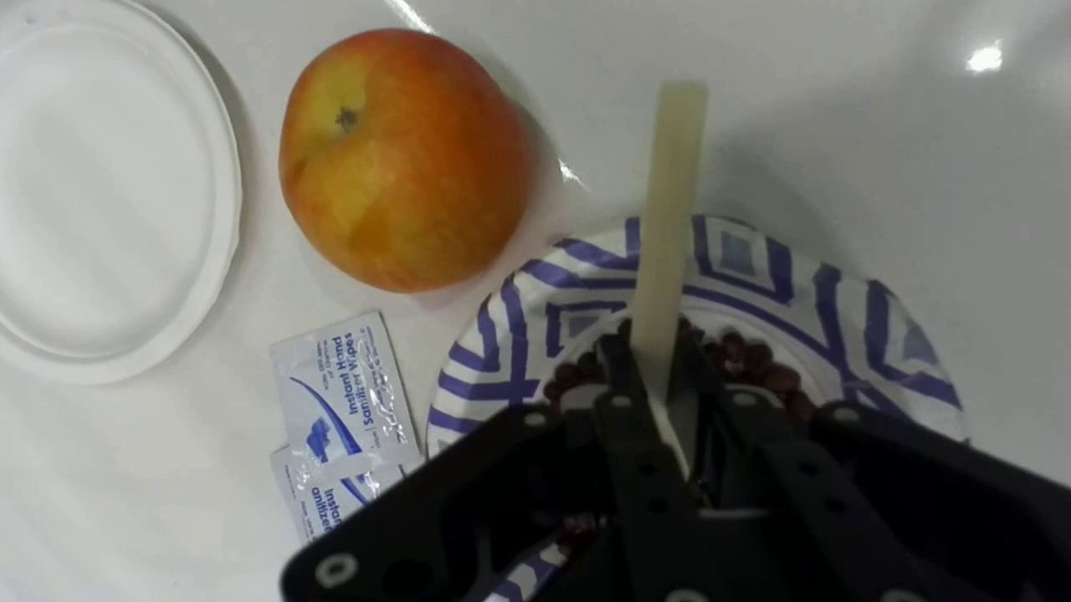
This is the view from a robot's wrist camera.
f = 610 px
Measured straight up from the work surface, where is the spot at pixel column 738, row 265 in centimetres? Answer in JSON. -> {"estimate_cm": 2.8}
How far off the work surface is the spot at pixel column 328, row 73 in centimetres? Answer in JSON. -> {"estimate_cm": 5.2}
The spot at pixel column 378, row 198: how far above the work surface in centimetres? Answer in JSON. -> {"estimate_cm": 6.3}
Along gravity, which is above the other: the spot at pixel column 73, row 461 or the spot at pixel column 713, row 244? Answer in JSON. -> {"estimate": "spot at pixel column 713, row 244"}
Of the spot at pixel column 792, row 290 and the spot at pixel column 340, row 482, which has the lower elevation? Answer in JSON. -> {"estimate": "spot at pixel column 340, row 482"}
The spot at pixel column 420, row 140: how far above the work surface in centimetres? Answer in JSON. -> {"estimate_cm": 6.1}
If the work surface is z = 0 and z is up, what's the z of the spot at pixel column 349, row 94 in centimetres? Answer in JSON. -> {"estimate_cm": 5.4}
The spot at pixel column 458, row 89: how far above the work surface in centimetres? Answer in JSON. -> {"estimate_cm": 5.2}
